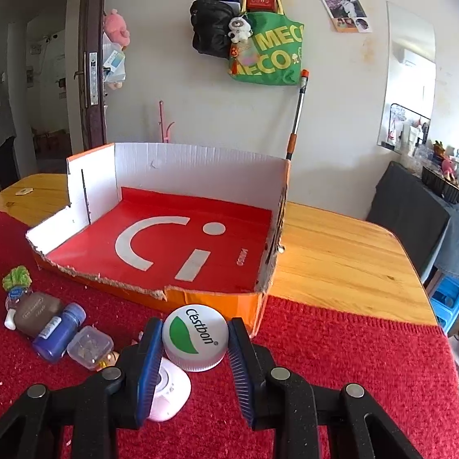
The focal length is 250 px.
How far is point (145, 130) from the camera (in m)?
1.395
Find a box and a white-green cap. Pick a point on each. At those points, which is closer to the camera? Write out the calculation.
Box: at (165, 228), depth ~ 36.2 cm
White-green cap: at (194, 333), depth ~ 11.3 cm
Comparison: 11.3 < 36.2
Closer: white-green cap
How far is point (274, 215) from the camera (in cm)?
34.9
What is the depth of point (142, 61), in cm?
111.2
